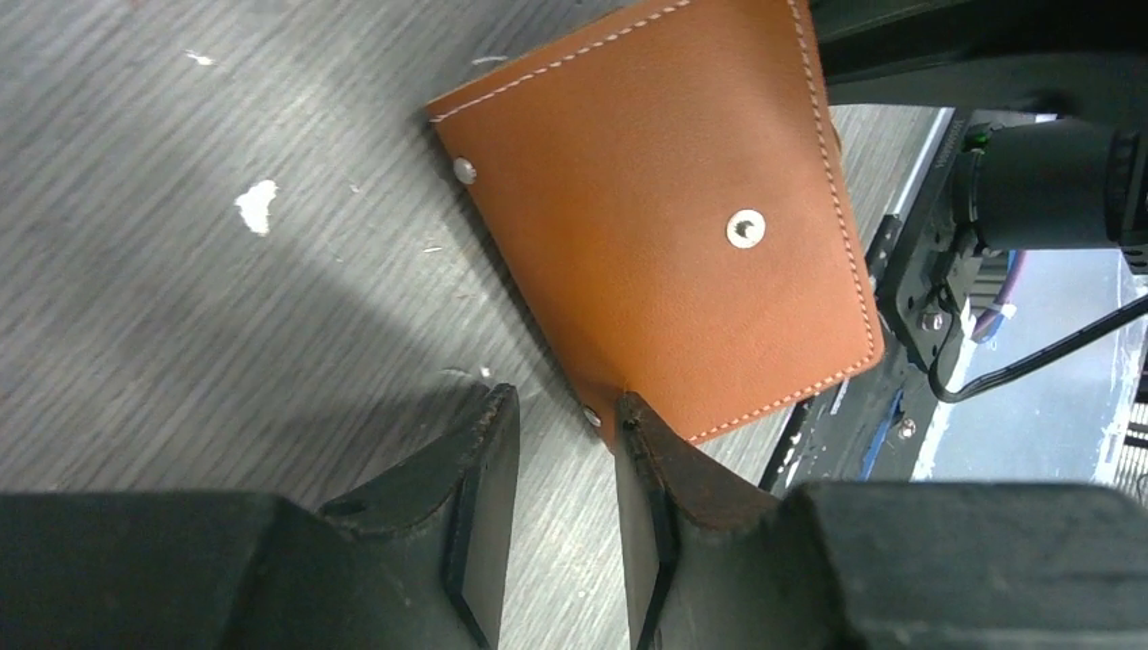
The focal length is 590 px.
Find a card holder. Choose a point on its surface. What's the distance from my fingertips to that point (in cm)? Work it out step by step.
Where the fingertips would meet: at (564, 399), depth ~ 14.9 cm
Card holder: at (643, 148), depth ~ 12.4 cm
Ahead = object depth - fingertip depth = 12.4 - 14.9 = -2.5 cm
Right of the fingertips ~ 1.7 cm
Down from the fingertips ~ -5.6 cm
Total distance = sqrt(ahead**2 + right**2 + down**2) = sqrt((-2.5)**2 + 1.7**2 + (-5.6)**2) = 6.4 cm
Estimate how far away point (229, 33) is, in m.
0.108
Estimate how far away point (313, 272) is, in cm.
12.1
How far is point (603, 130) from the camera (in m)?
0.122
